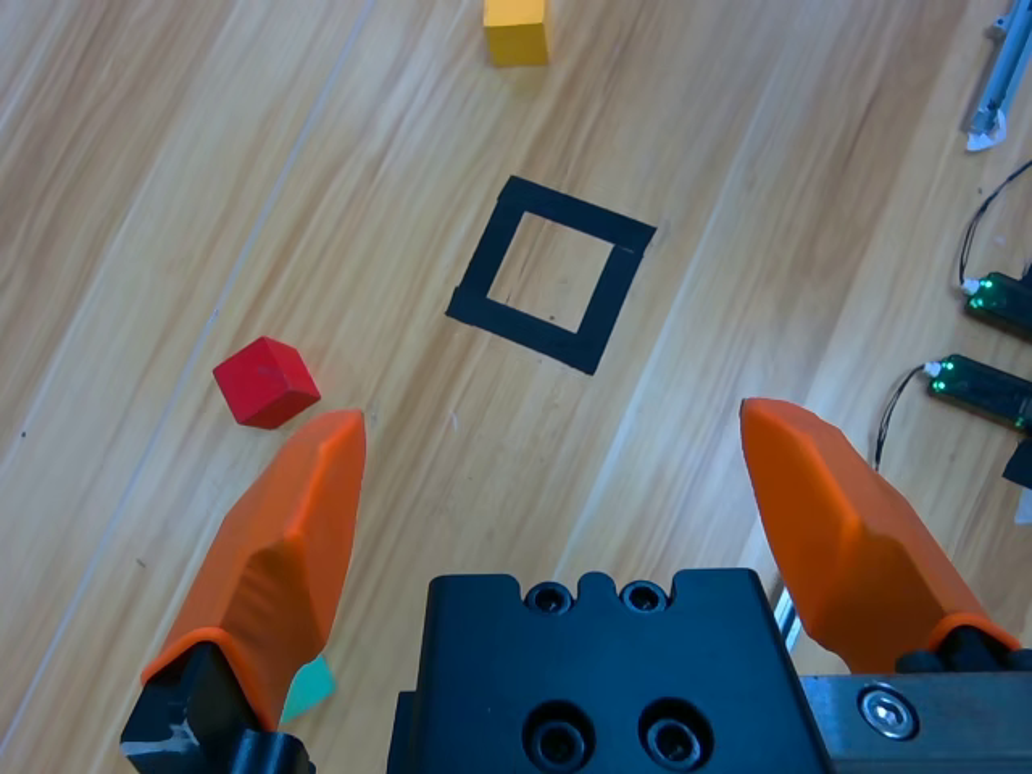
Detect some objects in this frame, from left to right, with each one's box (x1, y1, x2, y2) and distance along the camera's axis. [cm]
red cube: [213, 337, 321, 429], 37.8 cm
green block: [281, 655, 335, 724], 37.5 cm
black tape square: [445, 176, 656, 374], 39.1 cm
yellow cube: [484, 0, 550, 68], 39.6 cm
black tape square: [1003, 439, 1032, 489], 34.1 cm

